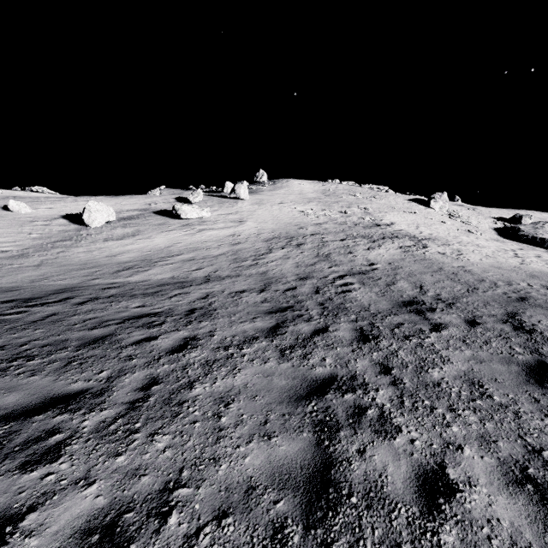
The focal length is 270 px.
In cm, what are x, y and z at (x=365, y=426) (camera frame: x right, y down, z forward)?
(120, 201, 361)

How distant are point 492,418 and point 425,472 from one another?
1.61 meters

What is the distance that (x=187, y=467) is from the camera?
2.99 metres

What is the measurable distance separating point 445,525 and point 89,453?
374cm

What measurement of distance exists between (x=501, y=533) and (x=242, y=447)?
98.6 inches

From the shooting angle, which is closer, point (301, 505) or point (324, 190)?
point (301, 505)

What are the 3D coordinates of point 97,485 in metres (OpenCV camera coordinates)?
(-1.80, 2.15, 2.79)

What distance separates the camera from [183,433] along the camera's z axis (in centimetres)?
349

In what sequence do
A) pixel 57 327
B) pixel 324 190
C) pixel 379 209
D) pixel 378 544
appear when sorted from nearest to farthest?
pixel 378 544, pixel 57 327, pixel 379 209, pixel 324 190

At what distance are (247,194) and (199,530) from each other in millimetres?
37016

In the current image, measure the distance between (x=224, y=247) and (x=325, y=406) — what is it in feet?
52.2

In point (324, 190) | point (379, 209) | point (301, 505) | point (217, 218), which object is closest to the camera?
point (301, 505)

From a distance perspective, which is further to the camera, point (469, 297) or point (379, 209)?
point (379, 209)

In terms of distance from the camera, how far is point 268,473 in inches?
115

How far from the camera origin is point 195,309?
862 cm

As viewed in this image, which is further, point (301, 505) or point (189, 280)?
point (189, 280)

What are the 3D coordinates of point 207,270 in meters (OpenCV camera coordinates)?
(-3.41, -0.20, 14.06)

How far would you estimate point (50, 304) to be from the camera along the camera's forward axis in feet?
30.5

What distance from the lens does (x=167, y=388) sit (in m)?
4.45

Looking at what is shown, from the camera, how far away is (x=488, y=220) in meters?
46.6

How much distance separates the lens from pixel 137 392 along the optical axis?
4.34 metres

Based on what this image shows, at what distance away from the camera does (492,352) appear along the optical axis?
5672mm

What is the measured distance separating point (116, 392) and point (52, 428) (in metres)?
0.87
